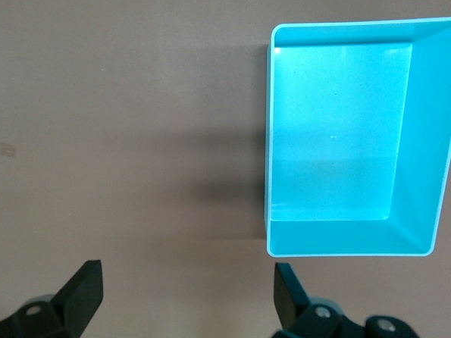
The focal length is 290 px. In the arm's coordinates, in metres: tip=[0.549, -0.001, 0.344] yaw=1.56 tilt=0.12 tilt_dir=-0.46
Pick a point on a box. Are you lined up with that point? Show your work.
Box: pixel (423, 131)
Spot straight below the gripper: (212, 153)
Gap right in the image ≈ 0.314 m
Gap up in the image ≈ 0.043 m
Image right, in the arm's axes = (cos(yaw), sin(yaw)) = (cos(1.56), sin(1.56)) = (0.011, 1.000)
Image up, in the arm's axes = (-sin(yaw), cos(yaw)) = (-1.000, 0.011)
Move = gap right × image right + gap up × image up = 0.314 × (0.011, 1.000) + 0.043 × (-1.000, 0.011) = (-0.040, 0.314) m
Target = tip + move = (0.549, -0.001) + (-0.040, 0.314) = (0.509, 0.313) m
Distance to move = √((-0.040)² + 0.314²) = 0.317 m
Lined up (within 0.02 m)? 0.317 ≥ 0.02, so no
